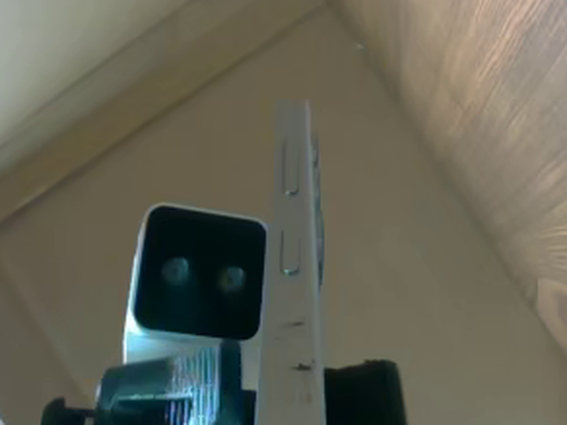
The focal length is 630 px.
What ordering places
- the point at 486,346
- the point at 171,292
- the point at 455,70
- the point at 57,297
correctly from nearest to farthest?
the point at 171,292, the point at 455,70, the point at 486,346, the point at 57,297

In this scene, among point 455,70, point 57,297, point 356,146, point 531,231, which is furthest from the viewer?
point 57,297

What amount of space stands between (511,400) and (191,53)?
62.6 cm

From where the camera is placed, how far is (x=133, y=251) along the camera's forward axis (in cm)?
89.0

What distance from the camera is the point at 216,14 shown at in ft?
2.94

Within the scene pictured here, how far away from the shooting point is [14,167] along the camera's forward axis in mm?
929

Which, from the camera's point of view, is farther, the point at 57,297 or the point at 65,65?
the point at 57,297

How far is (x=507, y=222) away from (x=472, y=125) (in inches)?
5.50

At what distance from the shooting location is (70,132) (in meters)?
0.92

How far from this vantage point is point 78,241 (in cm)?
90.9

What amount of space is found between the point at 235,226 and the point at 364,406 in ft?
0.35

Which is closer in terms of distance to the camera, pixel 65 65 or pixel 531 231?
pixel 531 231

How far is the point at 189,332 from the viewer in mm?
197

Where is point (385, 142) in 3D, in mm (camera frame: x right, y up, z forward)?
(134, 90, 835)

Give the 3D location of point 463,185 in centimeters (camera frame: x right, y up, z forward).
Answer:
(21.6, 3.2, 76.2)

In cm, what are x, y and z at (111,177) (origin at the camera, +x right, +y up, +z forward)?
(-24.6, 4.9, 90.8)

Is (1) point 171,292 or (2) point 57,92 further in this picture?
(2) point 57,92

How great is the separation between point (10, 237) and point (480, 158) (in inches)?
26.71

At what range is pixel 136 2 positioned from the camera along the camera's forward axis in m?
0.83

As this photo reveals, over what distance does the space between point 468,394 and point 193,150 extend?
489mm

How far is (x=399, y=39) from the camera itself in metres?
0.64

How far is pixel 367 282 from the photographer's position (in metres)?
0.81

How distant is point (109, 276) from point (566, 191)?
0.64m
